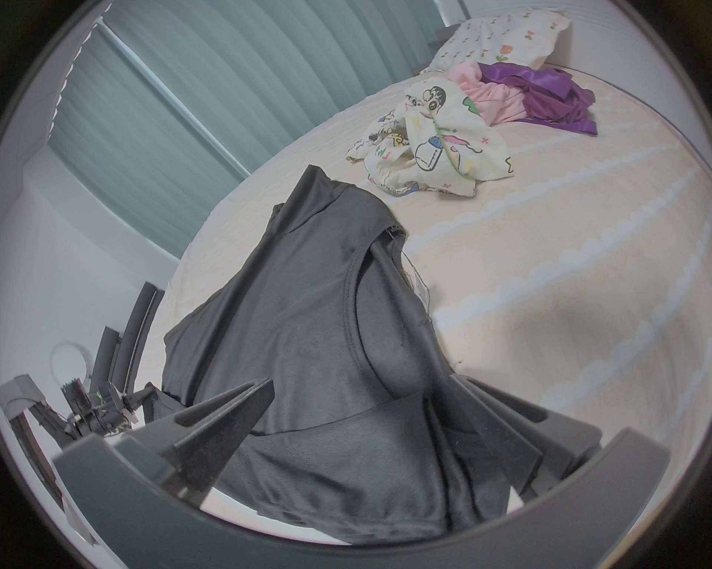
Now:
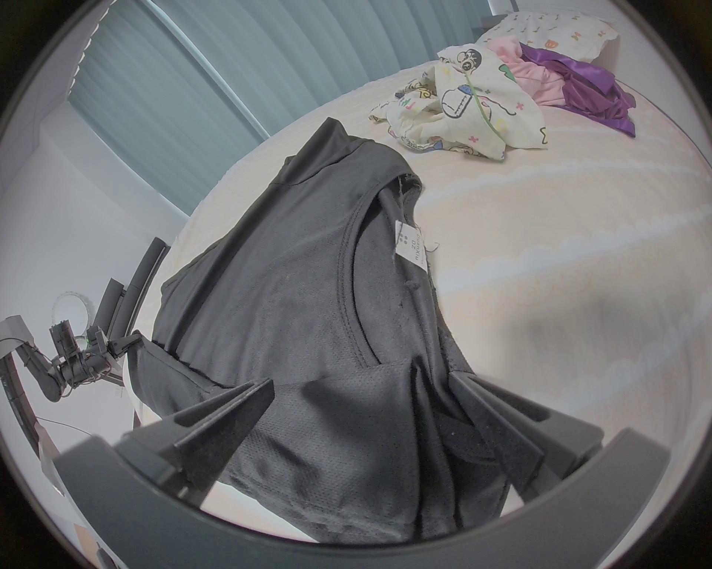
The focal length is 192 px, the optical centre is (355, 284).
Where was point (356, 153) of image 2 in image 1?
[341, 200]
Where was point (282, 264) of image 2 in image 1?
[291, 317]
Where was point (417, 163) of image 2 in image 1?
[398, 208]
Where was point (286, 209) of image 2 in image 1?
[283, 260]
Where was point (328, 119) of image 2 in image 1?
[309, 166]
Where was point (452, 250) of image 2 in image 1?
[439, 293]
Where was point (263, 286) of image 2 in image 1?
[276, 338]
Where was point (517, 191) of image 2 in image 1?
[489, 227]
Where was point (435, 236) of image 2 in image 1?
[423, 280]
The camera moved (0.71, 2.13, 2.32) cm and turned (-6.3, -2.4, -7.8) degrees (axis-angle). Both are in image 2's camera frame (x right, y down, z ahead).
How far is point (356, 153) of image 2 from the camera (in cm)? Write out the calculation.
Match in image 1: (341, 200)
Lens distortion: too large to triangulate
Depth by eye ≈ 21.3 cm
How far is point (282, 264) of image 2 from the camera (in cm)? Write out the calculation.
Match in image 1: (291, 317)
Lens distortion: small
Corrected for the turn = (291, 317) rotated by (6.3, 2.4, 7.8) degrees = (298, 287)
Shift in y = 287 - 264 = 23 px
Pixels from centre = 287 - 284 = 3 px
Depth = (focal length · move down - pixels from centre · move ahead) / shift = (192 · 2.13 - 3 · 2.32) / 23 = (408.96 - 6.96) / 23 = 402 / 23 = 17.5 cm
